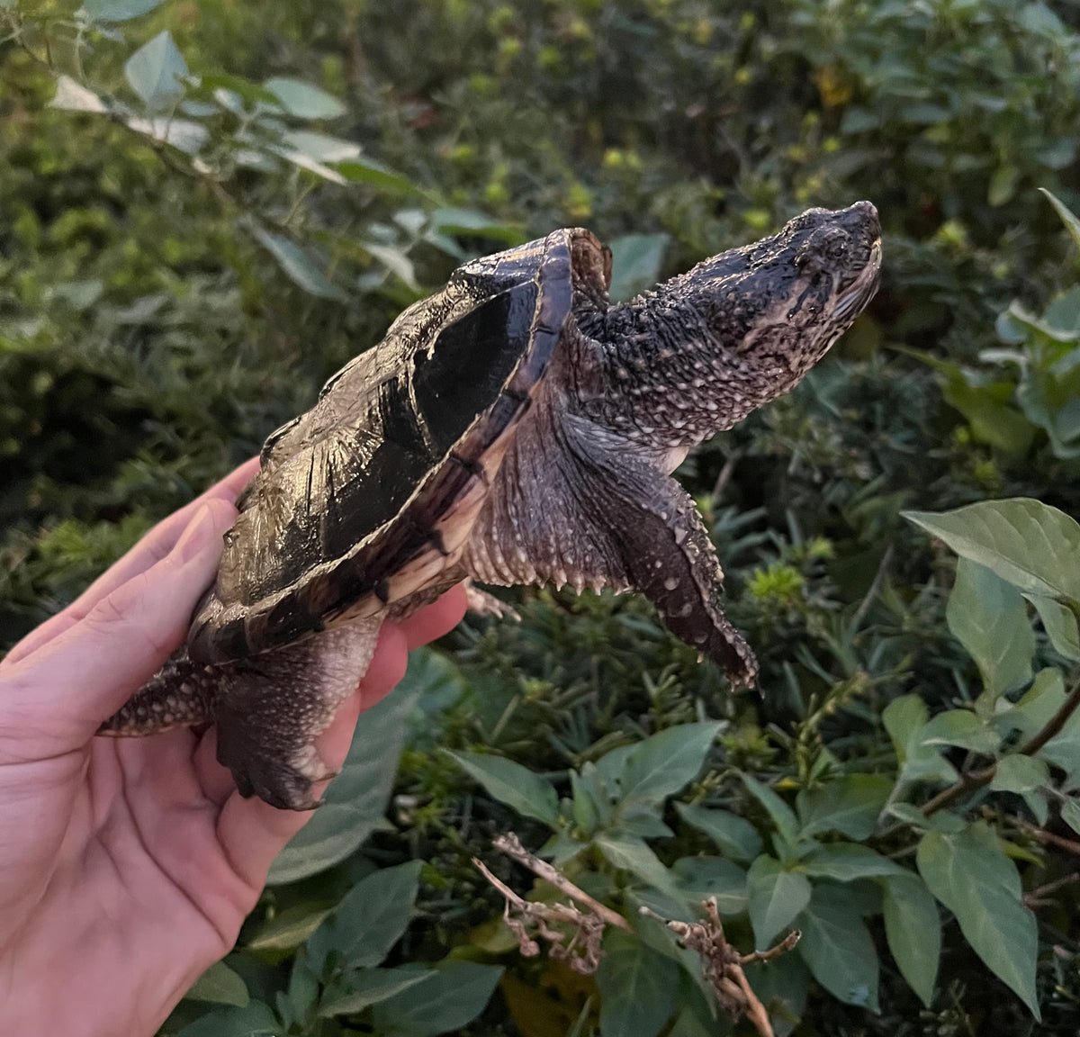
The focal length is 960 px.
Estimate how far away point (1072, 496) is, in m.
0.263
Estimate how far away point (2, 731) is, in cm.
18.6
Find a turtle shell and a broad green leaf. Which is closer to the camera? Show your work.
Turtle shell: at (392, 455), depth: about 18.4 cm
Broad green leaf: at (352, 792), depth: about 22.1 cm
Depths: 18.4 < 22.1
Closer: turtle shell
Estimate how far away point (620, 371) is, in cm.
20.7
